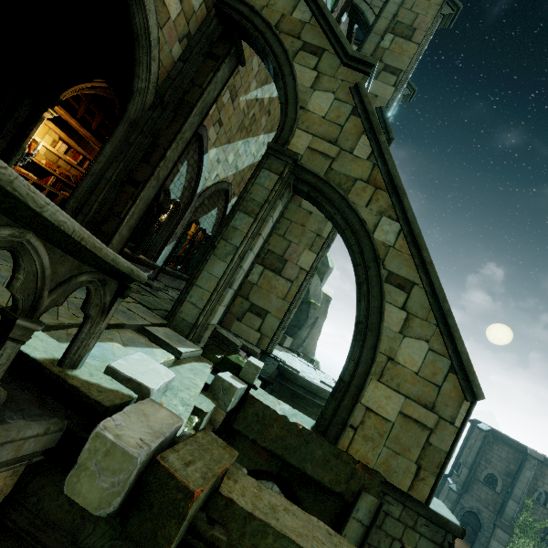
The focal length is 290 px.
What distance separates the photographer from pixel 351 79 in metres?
6.95

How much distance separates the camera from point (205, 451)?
2266 millimetres

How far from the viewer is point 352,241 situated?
648 cm

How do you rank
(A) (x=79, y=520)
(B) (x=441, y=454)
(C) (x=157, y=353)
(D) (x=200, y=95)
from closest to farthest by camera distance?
(A) (x=79, y=520) → (C) (x=157, y=353) → (B) (x=441, y=454) → (D) (x=200, y=95)

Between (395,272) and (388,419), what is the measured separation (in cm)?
293

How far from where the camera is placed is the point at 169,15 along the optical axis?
6.59 meters

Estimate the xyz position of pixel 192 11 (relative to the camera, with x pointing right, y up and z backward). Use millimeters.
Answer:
(-1977, 6344, -7099)

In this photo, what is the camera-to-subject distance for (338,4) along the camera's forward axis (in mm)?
16348

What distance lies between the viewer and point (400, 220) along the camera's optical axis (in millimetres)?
6292

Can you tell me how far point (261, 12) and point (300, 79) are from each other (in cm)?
217

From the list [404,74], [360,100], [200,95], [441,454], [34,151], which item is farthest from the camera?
[404,74]

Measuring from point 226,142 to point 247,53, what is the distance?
3.00m

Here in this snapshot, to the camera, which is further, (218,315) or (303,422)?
(218,315)

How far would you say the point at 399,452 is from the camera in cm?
561

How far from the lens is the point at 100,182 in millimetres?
6978

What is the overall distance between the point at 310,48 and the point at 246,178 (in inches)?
337

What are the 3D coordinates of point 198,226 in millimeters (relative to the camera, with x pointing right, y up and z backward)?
(-3345, 2074, -12962)

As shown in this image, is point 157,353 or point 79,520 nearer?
point 79,520

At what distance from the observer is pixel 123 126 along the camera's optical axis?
23.0 feet

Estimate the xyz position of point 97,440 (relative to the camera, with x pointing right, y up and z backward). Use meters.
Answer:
(-1.14, -1.08, -1.87)

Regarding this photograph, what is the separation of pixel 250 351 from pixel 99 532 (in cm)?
740

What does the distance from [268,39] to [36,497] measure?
915cm

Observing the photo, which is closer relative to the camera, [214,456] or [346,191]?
[214,456]
